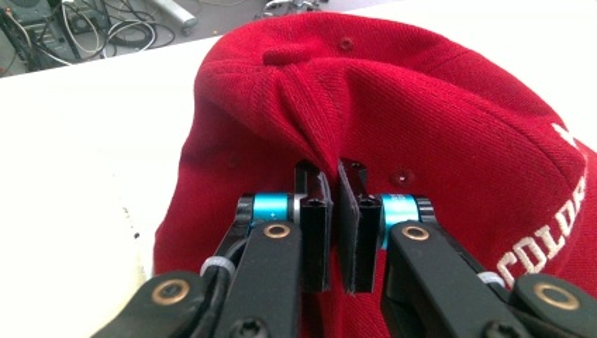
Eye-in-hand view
Verify: the surface at (24, 248) has smaller depth from the camera than the surface at (21, 44). Write 1 for yes and 0 for no.
=> 1
distance from camera to the surface at (218, 100)? Round it.
=> About 11 centimeters
Determine the distance from the surface at (88, 186) to the surface at (218, 100). Round it.
=> About 16 centimeters
The surface at (142, 241) is less than 30 centimeters from camera, true? Write 1 for yes and 0 for no.
=> 1
What's farther from the viewpoint: the surface at (88, 186) or the surface at (41, 323)?
=> The surface at (88, 186)
If I'm looking through this camera, how far away is the surface at (304, 117)? Round it.
=> About 10 centimeters
